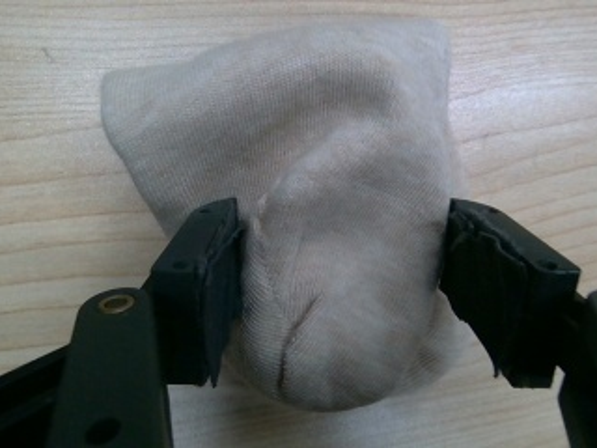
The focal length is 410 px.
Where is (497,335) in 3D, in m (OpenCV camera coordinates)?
(0.039, 0.022, 0.078)

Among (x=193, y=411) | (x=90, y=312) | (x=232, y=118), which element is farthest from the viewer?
(x=193, y=411)

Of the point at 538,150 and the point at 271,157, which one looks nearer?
the point at 271,157

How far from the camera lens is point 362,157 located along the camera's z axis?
3.58 inches

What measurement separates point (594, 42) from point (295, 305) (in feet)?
0.399

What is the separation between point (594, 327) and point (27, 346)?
13.2cm

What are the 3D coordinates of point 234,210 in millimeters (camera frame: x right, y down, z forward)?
(-15, -3, 92)

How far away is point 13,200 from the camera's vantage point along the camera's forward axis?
4.32 inches

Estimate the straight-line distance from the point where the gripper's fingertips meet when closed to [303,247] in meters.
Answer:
0.022

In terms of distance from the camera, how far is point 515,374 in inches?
2.96

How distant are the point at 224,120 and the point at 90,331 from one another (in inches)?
2.02

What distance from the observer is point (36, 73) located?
0.358 feet

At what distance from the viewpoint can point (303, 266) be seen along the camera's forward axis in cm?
9.3

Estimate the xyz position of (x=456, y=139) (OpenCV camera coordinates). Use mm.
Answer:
(47, -25, 120)

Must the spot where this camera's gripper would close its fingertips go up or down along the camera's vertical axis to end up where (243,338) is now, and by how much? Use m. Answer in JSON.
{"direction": "down", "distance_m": 0.019}

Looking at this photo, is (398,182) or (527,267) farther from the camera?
(398,182)

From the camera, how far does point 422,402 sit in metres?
0.124

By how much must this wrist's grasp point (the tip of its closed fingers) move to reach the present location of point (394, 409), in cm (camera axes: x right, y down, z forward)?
(1.9, 4.9, 0.9)

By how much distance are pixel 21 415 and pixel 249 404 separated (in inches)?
2.71

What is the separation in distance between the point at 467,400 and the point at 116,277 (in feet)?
0.365

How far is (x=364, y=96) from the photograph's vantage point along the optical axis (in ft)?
0.296

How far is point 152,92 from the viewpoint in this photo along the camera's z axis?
9.2 centimetres

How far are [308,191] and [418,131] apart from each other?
0.028 metres

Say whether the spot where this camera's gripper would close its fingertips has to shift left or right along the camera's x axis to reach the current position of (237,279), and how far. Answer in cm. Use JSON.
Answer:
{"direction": "left", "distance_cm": 2.5}

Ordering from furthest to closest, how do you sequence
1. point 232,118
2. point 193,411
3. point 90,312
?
1. point 193,411
2. point 232,118
3. point 90,312

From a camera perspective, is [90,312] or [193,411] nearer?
[90,312]

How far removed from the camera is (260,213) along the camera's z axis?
94 mm
